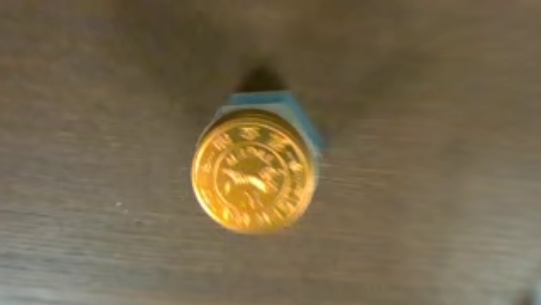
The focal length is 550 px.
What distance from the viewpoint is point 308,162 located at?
173mm

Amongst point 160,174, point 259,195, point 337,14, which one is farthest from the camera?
point 160,174

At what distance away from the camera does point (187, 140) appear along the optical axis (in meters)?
0.23

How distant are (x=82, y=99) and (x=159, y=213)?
2.10 inches

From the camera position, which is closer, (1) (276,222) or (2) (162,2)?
(1) (276,222)

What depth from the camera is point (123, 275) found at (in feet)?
0.80

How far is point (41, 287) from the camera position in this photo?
0.25 metres

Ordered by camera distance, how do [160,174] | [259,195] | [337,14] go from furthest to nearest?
[160,174], [337,14], [259,195]

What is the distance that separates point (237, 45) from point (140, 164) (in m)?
0.06

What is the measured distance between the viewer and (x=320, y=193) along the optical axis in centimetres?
22.7

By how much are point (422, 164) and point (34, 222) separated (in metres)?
0.16

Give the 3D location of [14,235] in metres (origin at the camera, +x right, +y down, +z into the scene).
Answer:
(-0.107, 0.036, 0.243)

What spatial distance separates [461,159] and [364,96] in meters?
0.05

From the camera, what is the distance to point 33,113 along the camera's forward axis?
22.9 cm

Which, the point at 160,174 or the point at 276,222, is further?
the point at 160,174

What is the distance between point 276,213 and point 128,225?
0.283ft

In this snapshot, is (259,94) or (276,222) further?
(259,94)

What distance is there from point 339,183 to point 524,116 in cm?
7.8

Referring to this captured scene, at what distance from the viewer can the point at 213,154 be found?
0.17m

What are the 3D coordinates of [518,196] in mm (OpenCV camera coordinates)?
(103, 18, 220)

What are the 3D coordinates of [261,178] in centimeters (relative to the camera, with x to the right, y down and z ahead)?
(-0.2, 0.8, 17.4)

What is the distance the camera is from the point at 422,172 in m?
0.22

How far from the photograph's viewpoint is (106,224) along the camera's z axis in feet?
0.78
